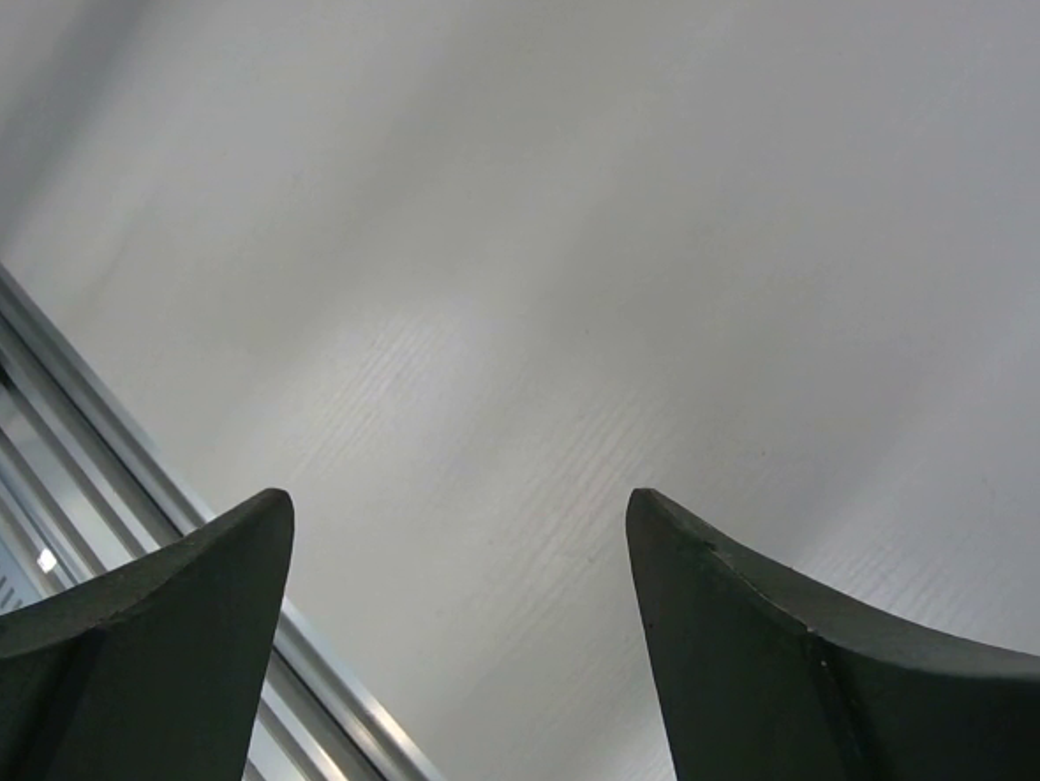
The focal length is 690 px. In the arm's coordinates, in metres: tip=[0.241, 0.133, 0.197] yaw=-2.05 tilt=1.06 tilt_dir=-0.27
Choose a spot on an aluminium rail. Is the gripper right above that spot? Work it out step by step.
Aluminium rail: at (81, 499)
Going straight down, the gripper lands at: (597, 509)
Offset right in the image ~ -0.330 m
Offset up in the image ~ 0.003 m
Image right, in the arm's axes = (cos(yaw), sin(yaw)) = (cos(-2.05), sin(-2.05)) = (-0.461, -0.887)
Image up, in the arm's axes = (-sin(yaw), cos(yaw)) = (0.887, -0.461)
Move = offset right * image right + offset up * image up = -0.330 * (-0.461, -0.887) + 0.003 * (0.887, -0.461) = (0.155, 0.291) m
Goal = tip + move = (0.241, 0.133) + (0.155, 0.291) = (0.396, 0.424) m
Distance to move = sqrt(0.155**2 + 0.291**2) = 0.330 m
Lined up (within 0.02 m)? 0.330 >= 0.02, so no
